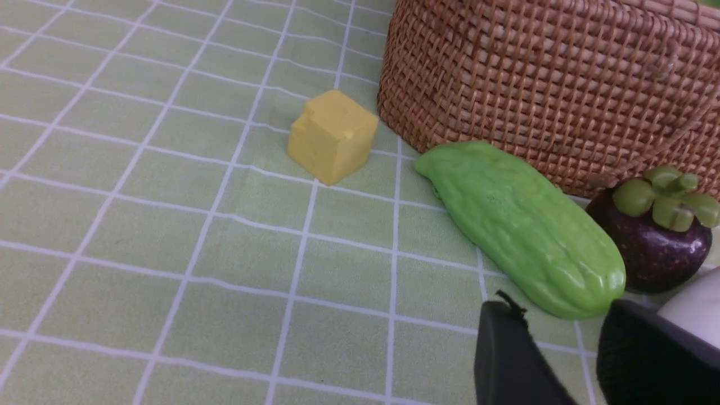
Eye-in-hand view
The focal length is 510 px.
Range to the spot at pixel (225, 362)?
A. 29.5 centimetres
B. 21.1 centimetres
B.
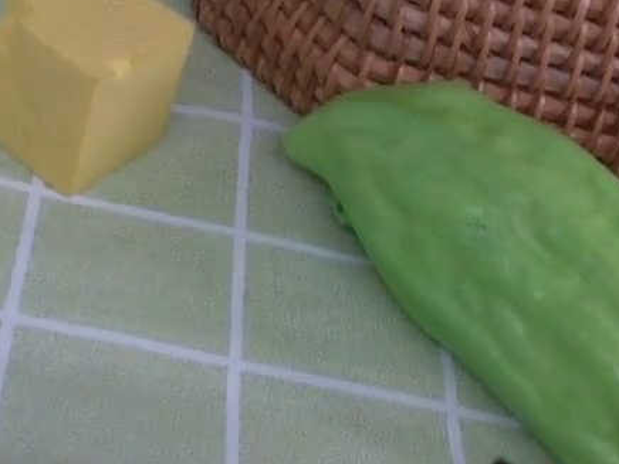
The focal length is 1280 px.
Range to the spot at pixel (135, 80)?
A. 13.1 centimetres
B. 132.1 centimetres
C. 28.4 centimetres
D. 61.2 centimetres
C.
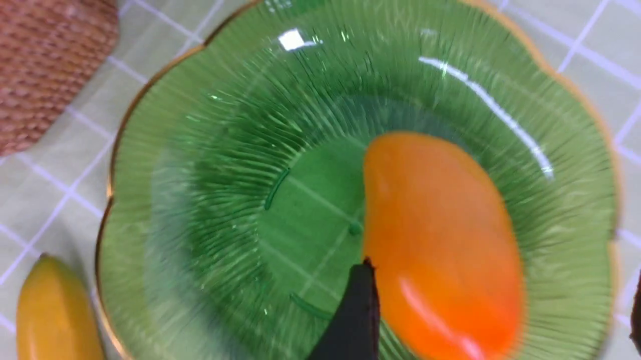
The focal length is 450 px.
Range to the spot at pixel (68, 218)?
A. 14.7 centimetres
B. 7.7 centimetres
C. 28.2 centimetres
C.
